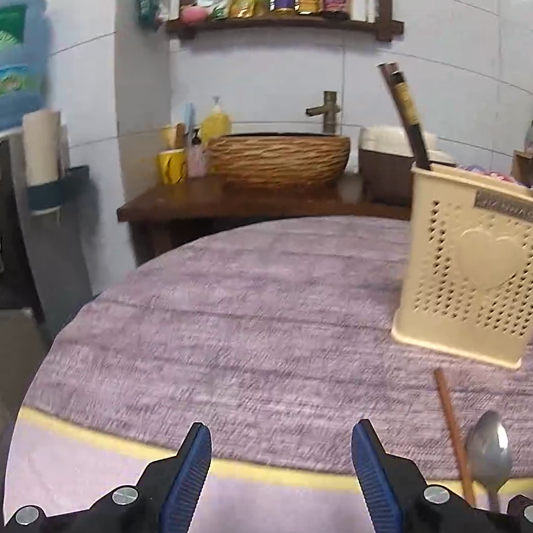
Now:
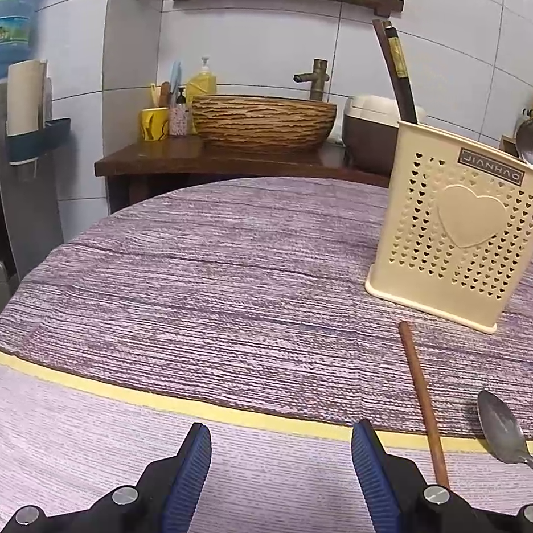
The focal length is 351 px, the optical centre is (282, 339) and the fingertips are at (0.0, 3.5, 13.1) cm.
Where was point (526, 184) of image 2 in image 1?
out of view
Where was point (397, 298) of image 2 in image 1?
[423, 343]
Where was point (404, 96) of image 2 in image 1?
[417, 143]
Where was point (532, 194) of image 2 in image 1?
out of view
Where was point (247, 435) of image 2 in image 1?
[284, 491]
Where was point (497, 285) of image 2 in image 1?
[520, 323]
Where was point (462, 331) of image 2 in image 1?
[487, 370]
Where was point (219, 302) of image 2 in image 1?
[251, 360]
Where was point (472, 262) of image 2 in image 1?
[494, 303]
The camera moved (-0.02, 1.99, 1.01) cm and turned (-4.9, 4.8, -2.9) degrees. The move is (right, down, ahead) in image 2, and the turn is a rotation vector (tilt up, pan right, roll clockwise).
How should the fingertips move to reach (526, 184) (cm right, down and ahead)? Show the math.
Match in image 1: out of view, so can't triangulate
Depth: about 19.3 cm
Right of the camera: about 18.1 cm
Down from the camera: about -11.5 cm
Offset = (right, down, depth) - fingertips = (18.1, -11.5, 19.3) - (0.0, 3.5, 13.1) = (18.1, -15.0, 6.2) cm
Between the fingers? no
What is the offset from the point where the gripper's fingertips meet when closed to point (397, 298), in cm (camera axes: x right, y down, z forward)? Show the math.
Match in image 1: (423, 343)
Lens distortion: too large to triangulate
Depth: about 29.9 cm
Right of the camera: about 10.3 cm
Down from the camera: about -3.7 cm
Offset = (right, down, depth) - fingertips = (10.3, -3.7, 29.9) - (0.0, 3.5, 13.1) = (10.3, -7.2, 16.8) cm
Between the fingers? no
